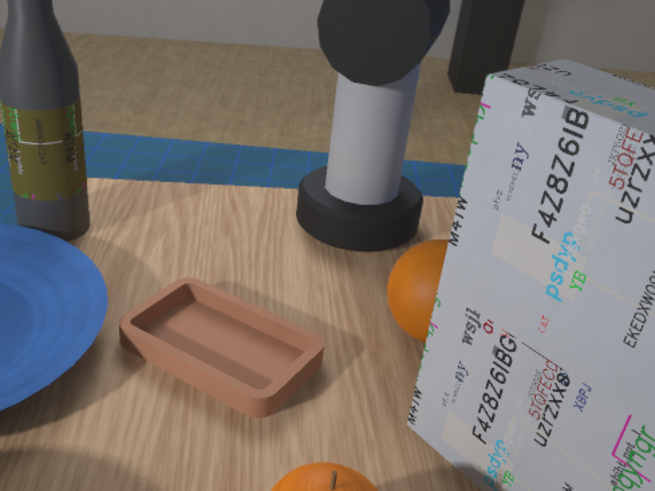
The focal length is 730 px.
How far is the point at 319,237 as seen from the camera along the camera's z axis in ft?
2.066

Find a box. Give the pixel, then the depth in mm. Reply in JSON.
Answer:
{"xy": [626, 311], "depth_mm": 319}

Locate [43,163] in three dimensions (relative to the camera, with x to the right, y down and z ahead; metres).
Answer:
(-0.219, -0.063, 0.551)

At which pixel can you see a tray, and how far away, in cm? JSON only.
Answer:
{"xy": [223, 345], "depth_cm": 49.5}

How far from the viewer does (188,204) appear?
26.40 inches

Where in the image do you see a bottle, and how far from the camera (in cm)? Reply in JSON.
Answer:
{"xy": [40, 101], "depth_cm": 52.7}

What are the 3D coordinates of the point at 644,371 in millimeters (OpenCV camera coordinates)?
(131, 53, 319)

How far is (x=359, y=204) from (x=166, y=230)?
6.55 inches

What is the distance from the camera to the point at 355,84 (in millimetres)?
581

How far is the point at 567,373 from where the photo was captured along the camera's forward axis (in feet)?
1.148

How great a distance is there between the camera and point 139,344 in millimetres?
473

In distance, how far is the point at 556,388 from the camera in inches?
14.05

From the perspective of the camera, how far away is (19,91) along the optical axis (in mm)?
522

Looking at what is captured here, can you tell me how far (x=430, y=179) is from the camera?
768 mm
